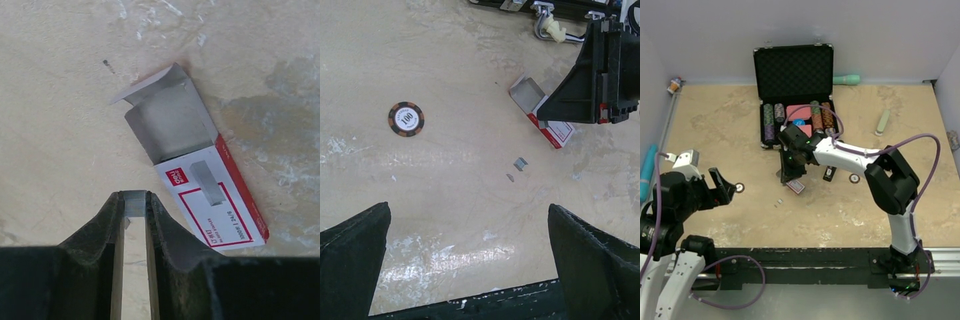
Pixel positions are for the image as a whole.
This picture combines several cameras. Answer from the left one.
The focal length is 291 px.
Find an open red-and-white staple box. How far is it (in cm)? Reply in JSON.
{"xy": [213, 193], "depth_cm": 15.4}
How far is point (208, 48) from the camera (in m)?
0.131
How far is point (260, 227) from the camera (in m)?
0.160
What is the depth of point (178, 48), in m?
0.136
